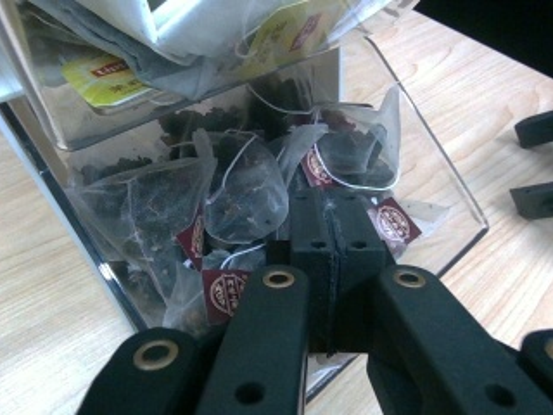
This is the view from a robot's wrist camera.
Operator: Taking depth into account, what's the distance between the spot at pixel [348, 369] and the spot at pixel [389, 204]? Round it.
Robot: The distance is about 9 cm.
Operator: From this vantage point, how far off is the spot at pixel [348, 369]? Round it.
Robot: The depth is 19 cm.
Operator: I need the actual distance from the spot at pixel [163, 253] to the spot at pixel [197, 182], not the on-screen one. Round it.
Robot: That's roughly 3 cm.
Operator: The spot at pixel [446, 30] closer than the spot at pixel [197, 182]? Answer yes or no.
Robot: no
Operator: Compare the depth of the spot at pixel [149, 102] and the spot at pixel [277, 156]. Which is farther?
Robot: The spot at pixel [277, 156] is further away.
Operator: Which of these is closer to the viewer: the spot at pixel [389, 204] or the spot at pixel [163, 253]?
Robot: The spot at pixel [163, 253], it seems.
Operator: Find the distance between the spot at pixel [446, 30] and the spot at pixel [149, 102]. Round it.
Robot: Approximately 45 cm.
